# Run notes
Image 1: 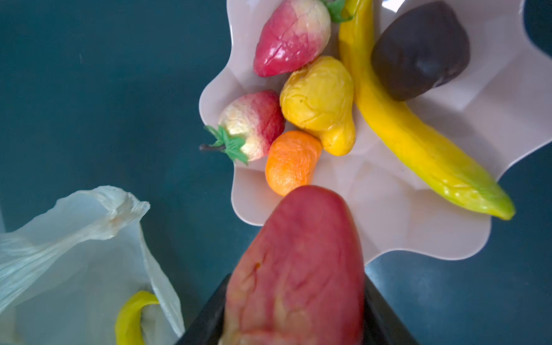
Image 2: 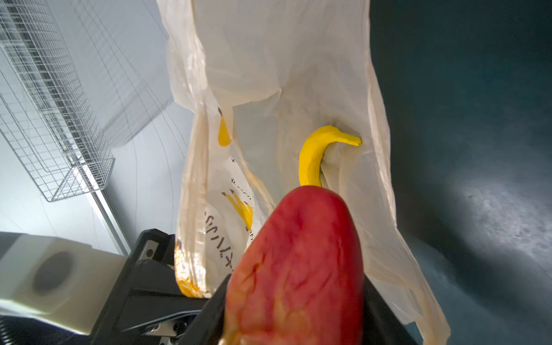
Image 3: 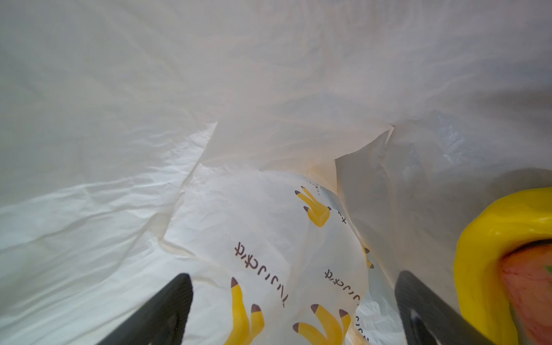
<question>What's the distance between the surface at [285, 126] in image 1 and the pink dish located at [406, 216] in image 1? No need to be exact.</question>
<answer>Straight line: 13 cm.</answer>
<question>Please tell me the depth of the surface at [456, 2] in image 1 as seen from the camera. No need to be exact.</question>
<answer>Approximately 13 cm.</answer>
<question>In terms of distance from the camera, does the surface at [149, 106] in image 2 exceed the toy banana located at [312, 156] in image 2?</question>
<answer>Yes</answer>
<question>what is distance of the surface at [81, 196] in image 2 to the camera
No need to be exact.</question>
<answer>The camera is 60 cm from the surface at [81, 196] in image 2.</answer>
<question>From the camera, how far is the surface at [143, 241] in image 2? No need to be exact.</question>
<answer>The surface at [143, 241] in image 2 sits about 19 cm away.</answer>
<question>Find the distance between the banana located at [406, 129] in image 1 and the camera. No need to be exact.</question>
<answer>15 cm, roughly.</answer>
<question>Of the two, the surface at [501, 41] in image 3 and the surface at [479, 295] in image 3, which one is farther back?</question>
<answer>Farther: the surface at [479, 295] in image 3</answer>
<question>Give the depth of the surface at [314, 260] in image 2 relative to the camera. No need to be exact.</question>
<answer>7 cm or so.</answer>
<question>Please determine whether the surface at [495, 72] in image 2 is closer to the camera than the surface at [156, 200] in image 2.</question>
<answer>Yes</answer>
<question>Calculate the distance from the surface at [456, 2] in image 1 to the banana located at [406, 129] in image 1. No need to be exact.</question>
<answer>Estimated: 9 cm.</answer>
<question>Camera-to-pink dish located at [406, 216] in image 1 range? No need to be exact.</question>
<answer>About 17 cm.</answer>
